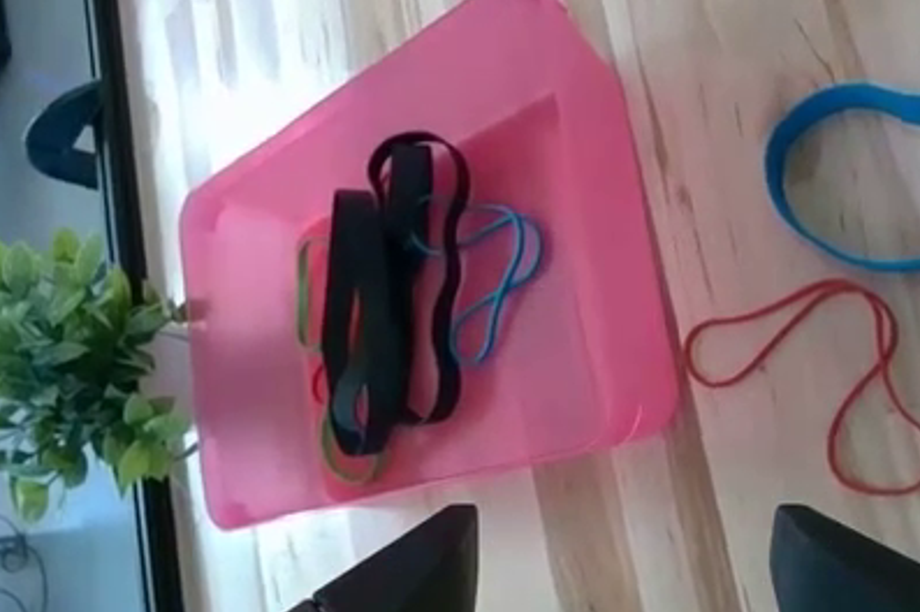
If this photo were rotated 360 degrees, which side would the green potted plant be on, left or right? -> Left
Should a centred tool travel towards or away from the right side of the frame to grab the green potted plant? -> Away from
